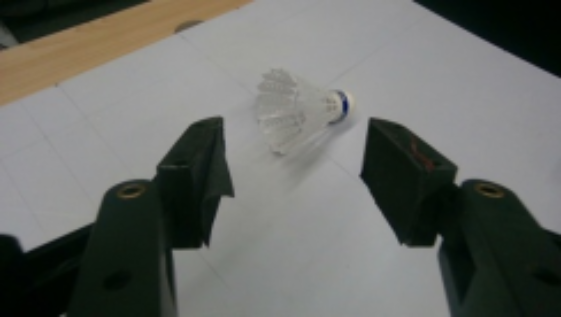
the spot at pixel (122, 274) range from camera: 54 millimeters
